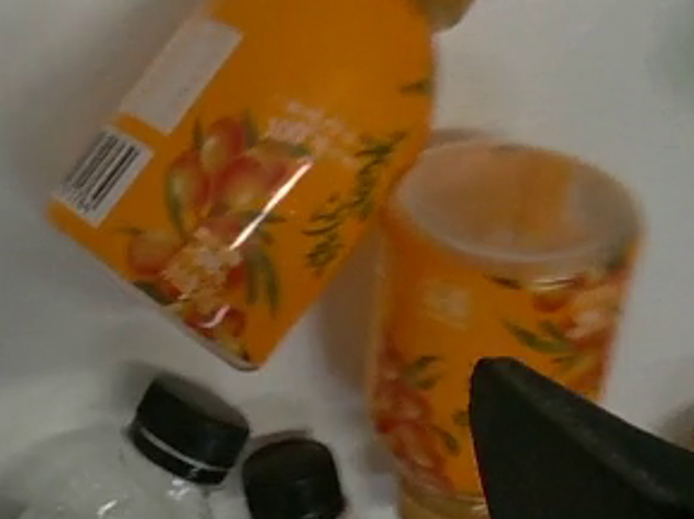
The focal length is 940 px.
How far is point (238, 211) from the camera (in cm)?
19.1
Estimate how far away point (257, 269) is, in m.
0.193
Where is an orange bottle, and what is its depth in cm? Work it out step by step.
Position in the image: (245, 166)
Opposite edges: (197, 13), (402, 171)
Apparent size = sqrt((402 - 197)^2 + (171 - 13)^2) = 259 px
Physical size ≈ 5.6 cm
Distance = focal length * physical size / apparent size = 940 * 5.6 / 259 = 20.3 cm
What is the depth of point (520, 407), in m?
0.125
